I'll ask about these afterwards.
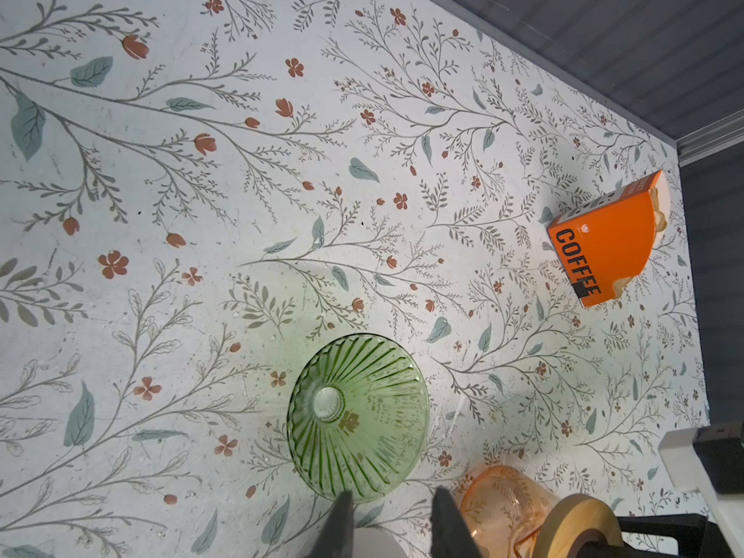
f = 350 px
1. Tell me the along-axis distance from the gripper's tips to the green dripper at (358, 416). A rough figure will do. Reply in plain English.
Approximately 151 mm.
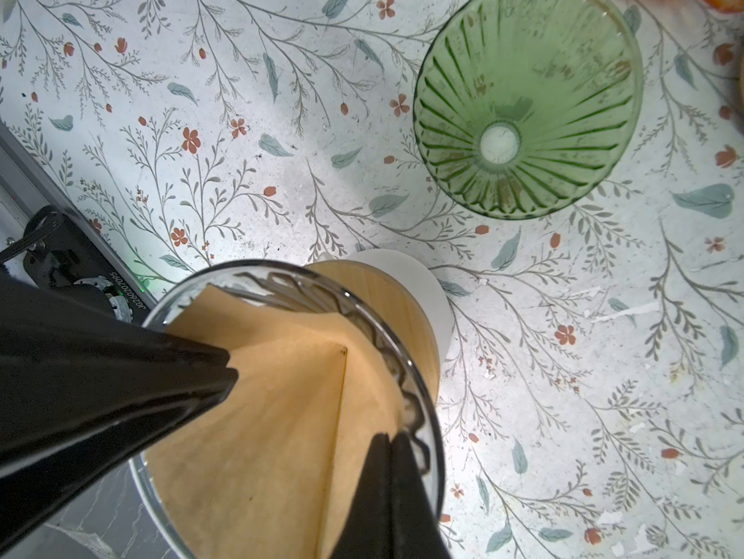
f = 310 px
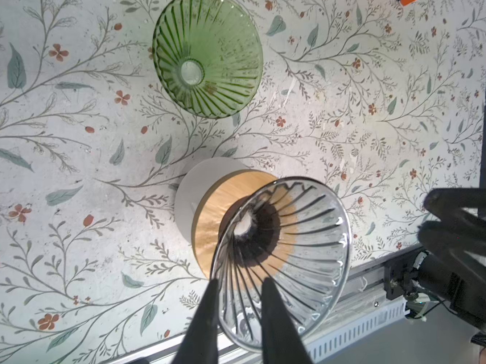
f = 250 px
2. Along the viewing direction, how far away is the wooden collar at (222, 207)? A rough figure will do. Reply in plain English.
That's 199 mm.
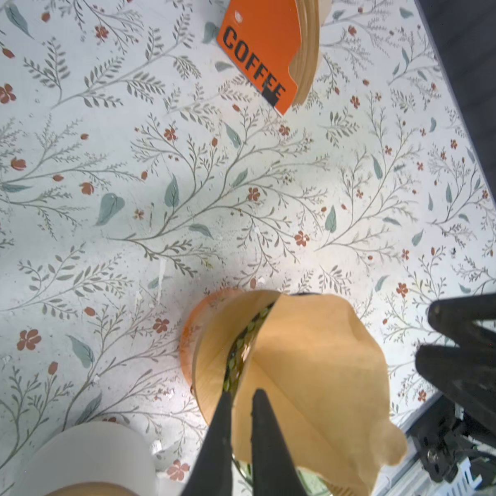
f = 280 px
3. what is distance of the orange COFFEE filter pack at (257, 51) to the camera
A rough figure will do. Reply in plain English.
299 mm or so.
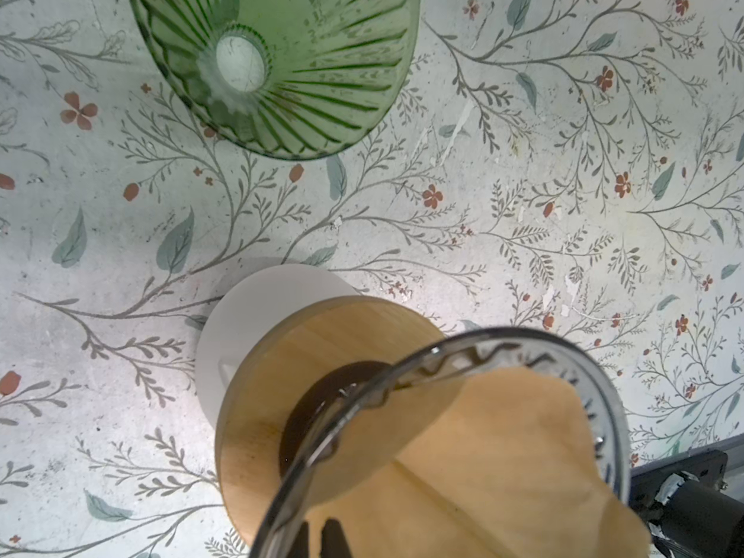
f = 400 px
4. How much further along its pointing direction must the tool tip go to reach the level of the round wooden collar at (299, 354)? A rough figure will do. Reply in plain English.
50 mm along the approach axis.
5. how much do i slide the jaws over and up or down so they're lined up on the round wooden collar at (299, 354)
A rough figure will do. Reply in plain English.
It needs 4 mm to the left and 19 mm up.
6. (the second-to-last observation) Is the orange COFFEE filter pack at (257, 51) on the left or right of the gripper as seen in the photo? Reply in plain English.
From what I can see, right.
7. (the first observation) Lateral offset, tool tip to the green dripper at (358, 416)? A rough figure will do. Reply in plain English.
23 mm to the left, roughly.
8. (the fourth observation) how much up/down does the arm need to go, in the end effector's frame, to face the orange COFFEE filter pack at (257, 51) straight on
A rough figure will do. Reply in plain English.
It's 130 mm up.
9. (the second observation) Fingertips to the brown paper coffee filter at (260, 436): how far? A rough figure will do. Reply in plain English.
approx 61 mm
